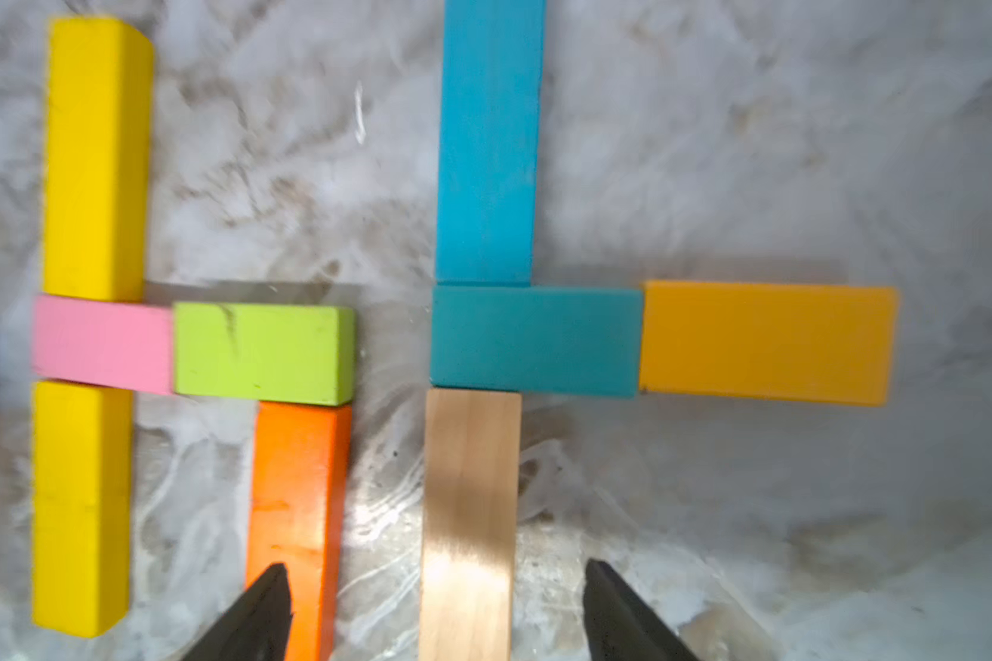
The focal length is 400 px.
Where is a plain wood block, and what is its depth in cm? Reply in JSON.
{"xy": [467, 495], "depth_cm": 12.5}
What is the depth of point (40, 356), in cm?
14.7
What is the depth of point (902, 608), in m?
0.118
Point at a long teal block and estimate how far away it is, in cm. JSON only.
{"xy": [489, 142], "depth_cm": 11.7}
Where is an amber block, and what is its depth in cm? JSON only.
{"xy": [767, 344], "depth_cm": 10.8}
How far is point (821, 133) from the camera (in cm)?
11.4
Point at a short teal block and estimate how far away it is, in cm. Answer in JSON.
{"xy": [532, 341], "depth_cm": 11.8}
